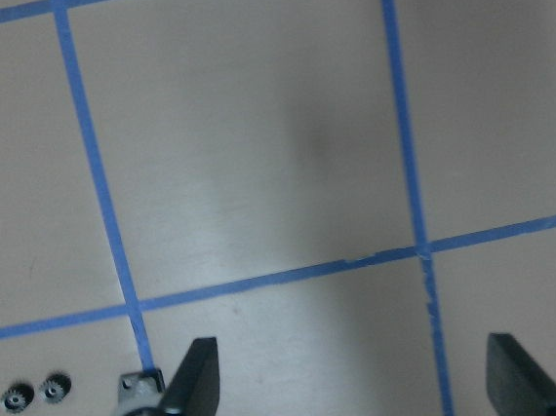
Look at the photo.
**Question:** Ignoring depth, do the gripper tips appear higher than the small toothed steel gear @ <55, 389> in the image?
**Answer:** Yes.

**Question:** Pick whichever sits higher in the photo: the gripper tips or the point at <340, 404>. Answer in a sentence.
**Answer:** The gripper tips are higher in the photo.

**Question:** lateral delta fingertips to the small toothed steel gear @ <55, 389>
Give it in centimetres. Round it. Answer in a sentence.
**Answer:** The left-right offset of the small toothed steel gear @ <55, 389> with respect to the end effector is 22 cm left.

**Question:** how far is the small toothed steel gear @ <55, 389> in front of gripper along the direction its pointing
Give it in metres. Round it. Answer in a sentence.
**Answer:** Ignoring sideways offset, the small toothed steel gear @ <55, 389> is ahead of the fingertips along the gripper's axis by 0.19 m.

